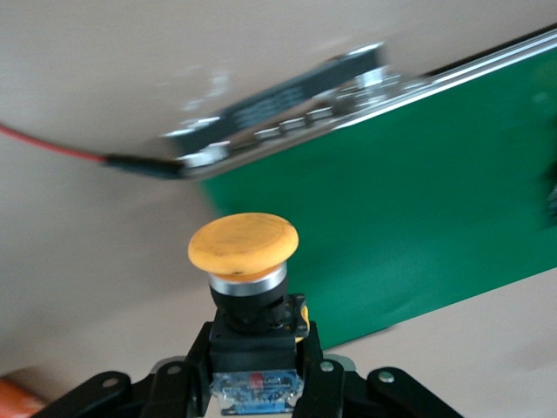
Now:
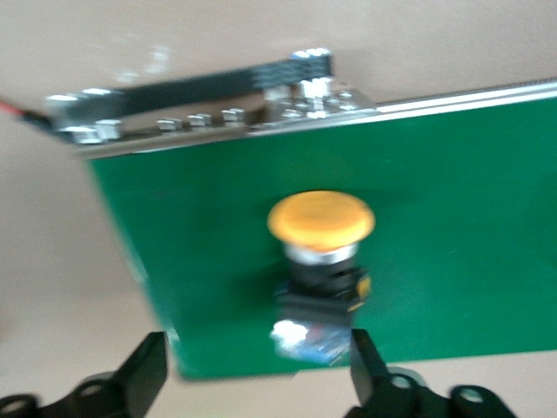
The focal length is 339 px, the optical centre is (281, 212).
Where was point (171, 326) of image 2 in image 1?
hidden
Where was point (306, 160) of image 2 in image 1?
[386, 137]
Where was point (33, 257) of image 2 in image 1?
[122, 288]
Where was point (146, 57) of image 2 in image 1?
[207, 84]
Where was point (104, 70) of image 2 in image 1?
[170, 103]
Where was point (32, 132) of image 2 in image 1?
[112, 173]
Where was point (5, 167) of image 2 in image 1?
[90, 211]
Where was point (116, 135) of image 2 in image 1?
[226, 153]
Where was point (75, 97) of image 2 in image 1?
[192, 129]
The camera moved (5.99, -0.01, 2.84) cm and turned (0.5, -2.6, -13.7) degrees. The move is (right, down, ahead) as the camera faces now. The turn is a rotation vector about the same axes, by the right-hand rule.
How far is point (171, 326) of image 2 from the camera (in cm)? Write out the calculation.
Match in image 1: hidden, so can't triangulate
Estimated depth ≈ 19.5 cm
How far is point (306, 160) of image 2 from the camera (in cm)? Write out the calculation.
Match in image 1: (386, 137)
Lens distortion: small
Without the rotation = (386, 137) rotated by (-0.5, 2.6, 13.7) degrees = (418, 168)
Shift in x = 418 − 306 = 112 px
Pixels from centre = 418 − 281 = 137 px
Depth = (focal length × move right − pixels from centre × move ahead) ÷ shift = (339 × 5.99 − 137 × 2.84) ÷ 112 = (2030.61 − 389.08) ÷ 112 = 1641.53 ÷ 112 = 14.7 cm
